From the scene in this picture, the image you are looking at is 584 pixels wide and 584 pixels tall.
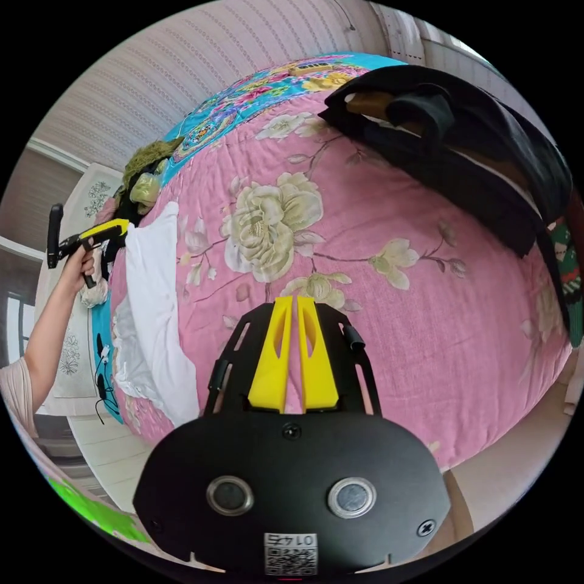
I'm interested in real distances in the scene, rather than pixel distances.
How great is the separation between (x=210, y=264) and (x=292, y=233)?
0.526 ft

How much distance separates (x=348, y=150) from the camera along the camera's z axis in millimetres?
203

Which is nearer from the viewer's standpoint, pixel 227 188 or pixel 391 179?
pixel 391 179

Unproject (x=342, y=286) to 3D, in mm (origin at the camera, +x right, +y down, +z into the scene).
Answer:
(57, -11, 182)

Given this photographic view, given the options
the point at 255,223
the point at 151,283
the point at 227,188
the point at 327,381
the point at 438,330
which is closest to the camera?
the point at 327,381

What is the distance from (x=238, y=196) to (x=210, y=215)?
0.073m

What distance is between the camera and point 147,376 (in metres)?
0.287

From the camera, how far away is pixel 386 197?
178 millimetres

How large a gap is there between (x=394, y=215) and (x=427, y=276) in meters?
0.084

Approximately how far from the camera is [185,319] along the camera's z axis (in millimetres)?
279

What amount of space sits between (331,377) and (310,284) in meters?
0.141

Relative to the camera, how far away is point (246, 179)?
27.0 cm

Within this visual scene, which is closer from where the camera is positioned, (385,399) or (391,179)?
(385,399)

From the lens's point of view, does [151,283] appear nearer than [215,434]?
No

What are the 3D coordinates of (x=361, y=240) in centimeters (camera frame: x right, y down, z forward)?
(8.3, -6.5, 18.2)

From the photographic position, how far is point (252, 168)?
26.8cm

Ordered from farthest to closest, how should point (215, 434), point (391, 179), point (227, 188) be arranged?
point (227, 188) > point (391, 179) > point (215, 434)

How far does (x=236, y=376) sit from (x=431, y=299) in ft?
0.625

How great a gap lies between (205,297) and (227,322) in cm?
7.1

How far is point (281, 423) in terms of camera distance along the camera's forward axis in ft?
0.150

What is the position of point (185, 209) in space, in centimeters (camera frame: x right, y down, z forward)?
(-24.7, -20.5, 32.6)

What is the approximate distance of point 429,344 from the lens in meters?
0.138

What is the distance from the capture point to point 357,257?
0.590ft
